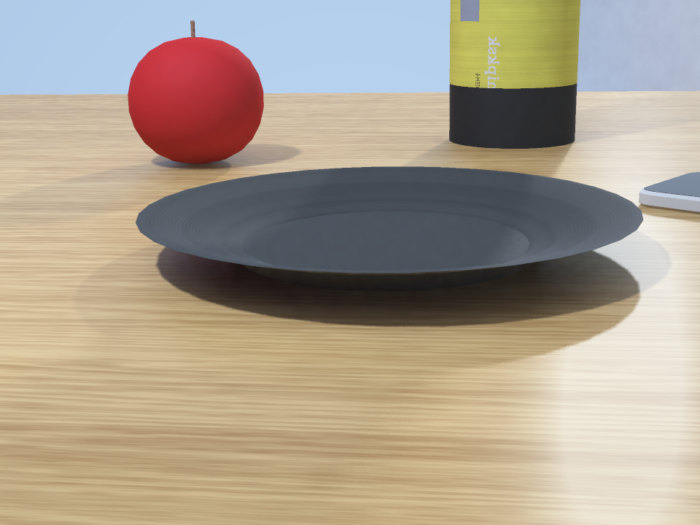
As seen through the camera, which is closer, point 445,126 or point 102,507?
point 102,507

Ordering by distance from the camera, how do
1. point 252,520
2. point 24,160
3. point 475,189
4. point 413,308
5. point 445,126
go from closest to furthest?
point 252,520
point 413,308
point 475,189
point 24,160
point 445,126

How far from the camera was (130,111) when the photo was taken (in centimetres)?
63.4

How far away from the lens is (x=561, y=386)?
0.281 meters

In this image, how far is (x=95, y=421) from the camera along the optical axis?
263 millimetres

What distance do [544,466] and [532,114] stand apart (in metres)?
0.481

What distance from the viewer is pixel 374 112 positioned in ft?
2.979

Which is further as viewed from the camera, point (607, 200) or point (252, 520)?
point (607, 200)

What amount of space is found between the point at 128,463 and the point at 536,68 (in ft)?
1.654

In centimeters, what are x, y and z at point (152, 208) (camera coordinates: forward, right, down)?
(43.2, -8.3, -2.3)

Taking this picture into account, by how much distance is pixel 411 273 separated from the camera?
330 mm

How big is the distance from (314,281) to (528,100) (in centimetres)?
35.9

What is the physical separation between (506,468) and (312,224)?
0.242 meters

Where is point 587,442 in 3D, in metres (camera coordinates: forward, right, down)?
(0.246, 0.056, 0.043)

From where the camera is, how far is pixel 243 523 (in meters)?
0.212

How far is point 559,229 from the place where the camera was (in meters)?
0.422

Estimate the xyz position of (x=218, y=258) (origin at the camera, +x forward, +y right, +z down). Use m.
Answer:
(0.349, -0.044, -0.001)

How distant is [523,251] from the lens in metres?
0.408

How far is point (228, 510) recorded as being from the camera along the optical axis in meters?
0.217

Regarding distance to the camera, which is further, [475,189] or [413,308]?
[475,189]

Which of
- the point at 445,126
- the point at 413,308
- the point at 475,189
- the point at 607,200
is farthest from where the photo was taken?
the point at 445,126

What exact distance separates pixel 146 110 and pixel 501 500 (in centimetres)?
45.0

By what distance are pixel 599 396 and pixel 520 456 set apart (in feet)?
0.145
